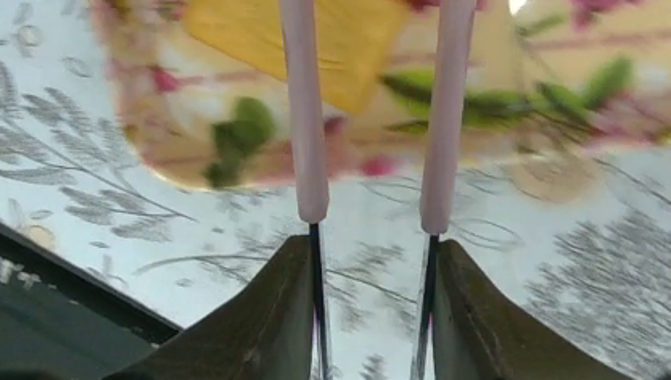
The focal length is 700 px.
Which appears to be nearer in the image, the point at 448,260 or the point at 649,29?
the point at 448,260

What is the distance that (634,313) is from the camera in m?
0.214

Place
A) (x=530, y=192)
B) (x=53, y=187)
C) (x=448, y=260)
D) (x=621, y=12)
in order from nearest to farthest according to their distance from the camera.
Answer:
(x=448, y=260) < (x=621, y=12) < (x=530, y=192) < (x=53, y=187)

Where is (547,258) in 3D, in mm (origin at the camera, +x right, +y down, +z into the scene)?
(66, 21, 212)

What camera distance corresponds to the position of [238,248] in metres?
0.226

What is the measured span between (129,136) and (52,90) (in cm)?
3.8

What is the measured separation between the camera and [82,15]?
8.21 inches

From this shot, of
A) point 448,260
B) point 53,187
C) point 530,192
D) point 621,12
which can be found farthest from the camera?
point 53,187

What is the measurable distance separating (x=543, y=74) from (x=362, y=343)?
0.104m

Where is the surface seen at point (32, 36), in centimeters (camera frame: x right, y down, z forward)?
(-9.1, -4.6, 21.3)

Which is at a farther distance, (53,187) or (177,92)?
(53,187)

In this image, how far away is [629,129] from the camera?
182 mm

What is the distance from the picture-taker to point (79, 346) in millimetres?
247

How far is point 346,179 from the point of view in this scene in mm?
194

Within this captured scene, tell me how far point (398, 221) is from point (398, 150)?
1.13 inches

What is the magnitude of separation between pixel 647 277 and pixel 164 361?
171mm

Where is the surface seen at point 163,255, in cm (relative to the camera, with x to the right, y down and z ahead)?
(-5.6, 2.1, 23.1)

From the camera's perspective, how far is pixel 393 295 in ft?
0.735

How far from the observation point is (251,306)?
0.104 m

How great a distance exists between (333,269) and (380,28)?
80 millimetres

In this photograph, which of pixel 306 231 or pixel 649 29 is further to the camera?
pixel 306 231

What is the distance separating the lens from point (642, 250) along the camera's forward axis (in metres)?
0.207

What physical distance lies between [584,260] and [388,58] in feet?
0.283
